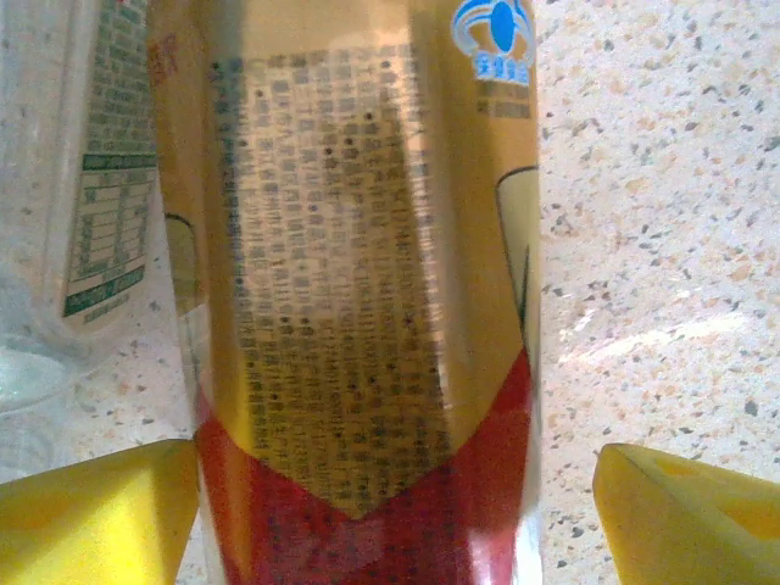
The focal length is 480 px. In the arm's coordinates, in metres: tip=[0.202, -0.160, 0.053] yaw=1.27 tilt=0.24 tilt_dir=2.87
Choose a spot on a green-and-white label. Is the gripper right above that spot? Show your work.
Green-and-white label: at (99, 183)
Spot straight below the gripper: (396, 466)
Offset right in the picture: about -0.080 m
Offset up in the picture: about 0.054 m
Picture right, in the arm's axes = (cos(yaw), sin(yaw)) = (cos(1.27), sin(1.27)) = (0.296, 0.955)
Picture up, in the arm's axes = (-sin(yaw), cos(yaw)) = (-0.955, 0.296)
Move = offset right * picture right + offset up * picture up = -0.080 * (0.296, 0.955) + 0.054 * (-0.955, 0.296) = (-0.075, -0.060) m
Target = tip + move = (0.202, -0.160) + (-0.075, -0.060) = (0.127, -0.220) m
Length of the move = sqrt((-0.075)^2 + (-0.060)^2) = 0.096 m
Lined up (within 0.02 m)? 0.096 >= 0.02, so no
